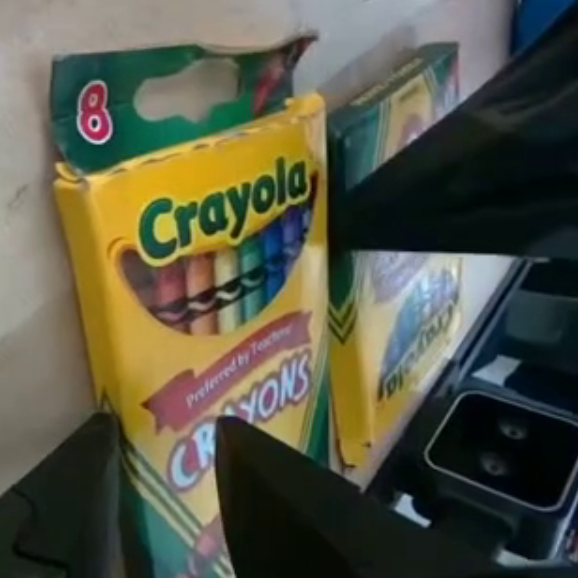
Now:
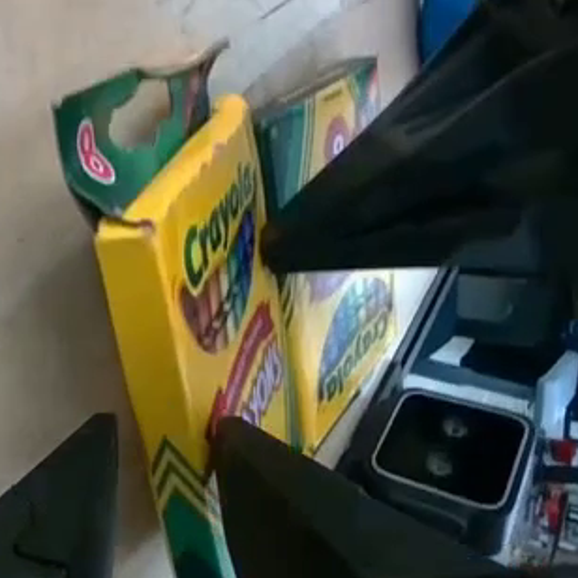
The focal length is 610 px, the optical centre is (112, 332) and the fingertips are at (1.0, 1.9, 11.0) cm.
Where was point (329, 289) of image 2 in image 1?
[394, 289]
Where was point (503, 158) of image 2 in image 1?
out of view
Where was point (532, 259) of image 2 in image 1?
out of view
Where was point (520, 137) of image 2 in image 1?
out of view
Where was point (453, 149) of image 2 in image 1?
[557, 128]
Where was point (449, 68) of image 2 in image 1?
[553, 50]
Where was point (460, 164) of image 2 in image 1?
[559, 148]
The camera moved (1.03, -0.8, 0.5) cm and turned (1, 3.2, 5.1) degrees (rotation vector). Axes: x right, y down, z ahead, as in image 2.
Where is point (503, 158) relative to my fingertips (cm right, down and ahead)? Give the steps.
Same point in image 1: out of view, so can't triangulate
Estimated depth ≈ 12.5 cm
Right of the camera = (x - centre x) * depth / focal length = (503 - 112) * 12.5 / 610 = 8.0 cm
Down from the camera = (y - centre y) * depth / focal length = (158 - 332) * 12.5 / 610 = -3.6 cm
Offset = (right, down, depth) - fingertips = (8.0, -3.6, 12.5) - (1.0, 1.9, 11.0) = (7.0, -5.5, 1.5) cm
Between the fingers? no
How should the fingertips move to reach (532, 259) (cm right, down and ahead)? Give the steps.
Same point in image 1: out of view, so can't triangulate
Estimated depth ≈ 13.1 cm
Right of the camera = (x - centre x) * depth / focal length = (532 - 112) * 13.1 / 610 = 9.0 cm
Down from the camera = (y - centre y) * depth / focal length = (259 - 332) * 13.1 / 610 = -1.6 cm
Offset = (right, down, depth) - fingertips = (9.0, -1.6, 13.1) - (1.0, 1.9, 11.0) = (8.0, -3.5, 2.1) cm
Between the fingers? no
